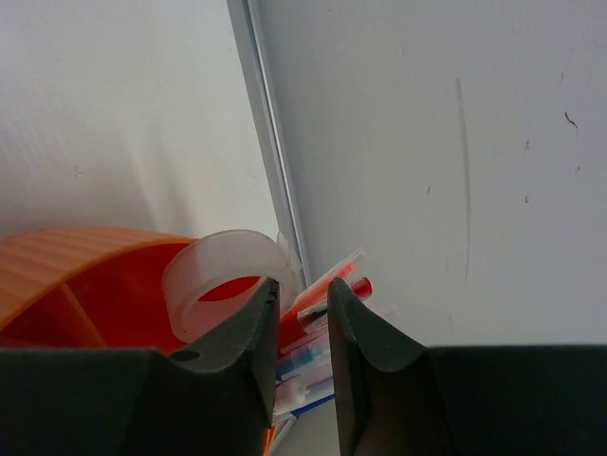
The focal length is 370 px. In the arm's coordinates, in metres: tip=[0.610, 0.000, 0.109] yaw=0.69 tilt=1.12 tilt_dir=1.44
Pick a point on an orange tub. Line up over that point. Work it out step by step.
Orange tub: pixel (57, 257)
Spot straight below the gripper: (125, 251)
Error right in the image ≈ -0.066 m
Error up in the image ≈ 0.021 m
Image right, in the arm's axes = (cos(yaw), sin(yaw)) = (cos(0.69), sin(0.69)) = (0.771, 0.637)
Image up, in the arm's axes = (-sin(yaw), cos(yaw)) = (-0.637, 0.771)
Move = error right × image right + error up × image up = -0.066 × (0.771, 0.637) + 0.021 × (-0.637, 0.771) = (-0.064, -0.026) m
Goal = tip + move = (0.610, 0.000) + (-0.064, -0.026) = (0.546, -0.026) m
Length of the move = √((-0.064)² + (-0.026)²) = 0.069 m
Lined up already (within 0.02 m)? 0.069 ≥ 0.02, so no
